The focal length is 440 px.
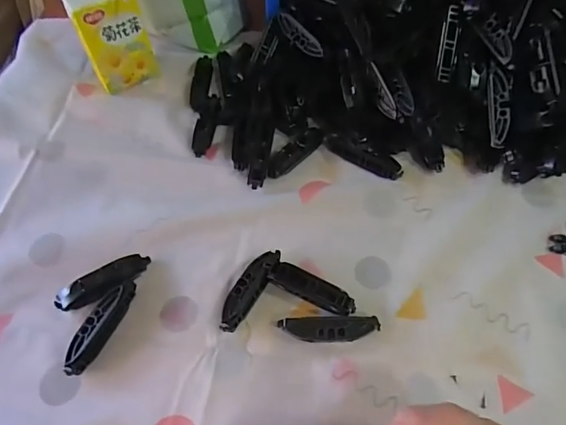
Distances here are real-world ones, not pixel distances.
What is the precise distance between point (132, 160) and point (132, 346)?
0.193 m

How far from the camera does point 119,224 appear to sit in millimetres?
418

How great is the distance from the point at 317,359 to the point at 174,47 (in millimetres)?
406

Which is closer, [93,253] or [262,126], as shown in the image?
[93,253]

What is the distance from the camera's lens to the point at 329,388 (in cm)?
34.4

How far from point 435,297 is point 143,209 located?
0.918 ft

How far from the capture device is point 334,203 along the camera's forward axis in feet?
1.433

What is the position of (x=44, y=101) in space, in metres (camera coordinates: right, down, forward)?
(-0.268, -0.125, 0.499)

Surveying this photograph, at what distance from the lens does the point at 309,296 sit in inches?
14.72

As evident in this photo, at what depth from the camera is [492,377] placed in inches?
13.75

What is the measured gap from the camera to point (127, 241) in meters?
0.406

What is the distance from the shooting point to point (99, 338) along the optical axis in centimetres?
36.3

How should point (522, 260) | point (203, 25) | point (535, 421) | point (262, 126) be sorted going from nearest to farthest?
point (535, 421), point (522, 260), point (262, 126), point (203, 25)

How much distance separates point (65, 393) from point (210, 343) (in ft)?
0.385

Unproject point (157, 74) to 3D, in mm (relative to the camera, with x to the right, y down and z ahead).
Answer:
(-148, -164, 525)

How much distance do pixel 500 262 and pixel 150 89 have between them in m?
0.414

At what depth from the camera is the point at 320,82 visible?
18.45 inches

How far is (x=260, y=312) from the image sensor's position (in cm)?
38.2

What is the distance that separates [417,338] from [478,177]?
18.3 centimetres

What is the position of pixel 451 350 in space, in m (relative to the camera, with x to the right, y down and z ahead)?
(0.137, 0.113, 0.361)

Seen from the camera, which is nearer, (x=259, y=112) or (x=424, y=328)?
(x=424, y=328)

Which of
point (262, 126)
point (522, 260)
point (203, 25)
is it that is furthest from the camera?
point (203, 25)

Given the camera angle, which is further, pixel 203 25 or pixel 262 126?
pixel 203 25
